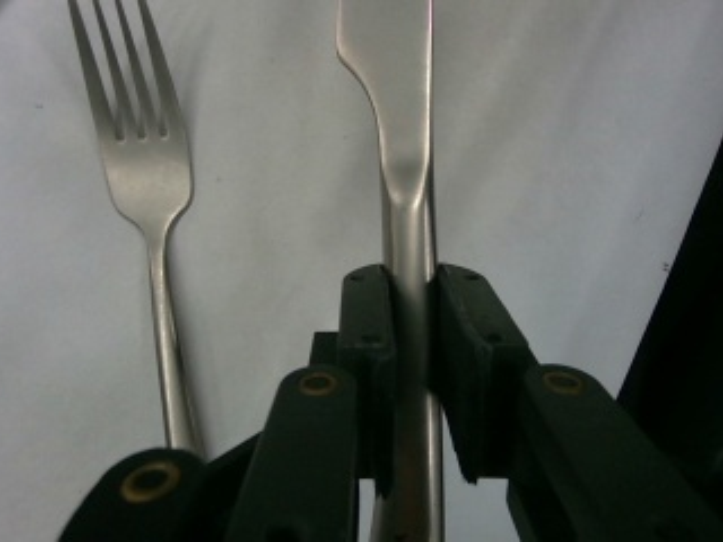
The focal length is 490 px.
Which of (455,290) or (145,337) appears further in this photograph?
(145,337)

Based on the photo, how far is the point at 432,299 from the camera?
0.09 metres

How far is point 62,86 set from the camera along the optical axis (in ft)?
0.47

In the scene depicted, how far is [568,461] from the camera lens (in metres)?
0.05

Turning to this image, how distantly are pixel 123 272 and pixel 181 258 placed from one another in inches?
0.64

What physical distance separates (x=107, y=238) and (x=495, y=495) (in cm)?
13.6

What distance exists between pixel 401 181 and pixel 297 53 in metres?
0.09

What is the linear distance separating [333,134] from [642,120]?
0.362 ft

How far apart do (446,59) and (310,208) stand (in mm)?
68

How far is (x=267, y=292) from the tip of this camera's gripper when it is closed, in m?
0.05

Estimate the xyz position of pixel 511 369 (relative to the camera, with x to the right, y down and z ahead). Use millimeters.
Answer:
(21, 14, 69)

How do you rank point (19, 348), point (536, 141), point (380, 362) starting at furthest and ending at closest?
1. point (536, 141)
2. point (19, 348)
3. point (380, 362)

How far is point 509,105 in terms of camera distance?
16.3 cm

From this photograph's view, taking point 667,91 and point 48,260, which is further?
point 667,91

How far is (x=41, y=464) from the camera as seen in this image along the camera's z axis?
0.13m

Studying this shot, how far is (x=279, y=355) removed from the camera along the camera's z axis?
0.14 metres

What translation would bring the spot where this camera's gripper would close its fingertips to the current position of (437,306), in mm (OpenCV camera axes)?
(2, -1, -24)

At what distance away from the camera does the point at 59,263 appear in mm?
137

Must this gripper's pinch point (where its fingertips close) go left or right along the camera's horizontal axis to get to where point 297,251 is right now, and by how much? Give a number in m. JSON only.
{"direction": "left", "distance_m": 0.031}

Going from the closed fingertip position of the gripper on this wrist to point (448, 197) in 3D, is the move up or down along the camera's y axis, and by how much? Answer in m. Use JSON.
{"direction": "up", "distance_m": 0.031}

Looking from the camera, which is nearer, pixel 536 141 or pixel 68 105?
pixel 68 105

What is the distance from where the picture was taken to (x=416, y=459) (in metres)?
0.08

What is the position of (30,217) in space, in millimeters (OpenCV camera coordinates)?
(-92, -15, 137)

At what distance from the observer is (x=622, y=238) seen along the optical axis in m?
0.16

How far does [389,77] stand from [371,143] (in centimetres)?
6.7

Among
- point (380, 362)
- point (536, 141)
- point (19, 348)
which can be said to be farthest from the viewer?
point (536, 141)

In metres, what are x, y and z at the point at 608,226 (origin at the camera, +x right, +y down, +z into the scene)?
(0.084, -0.015, 0.164)
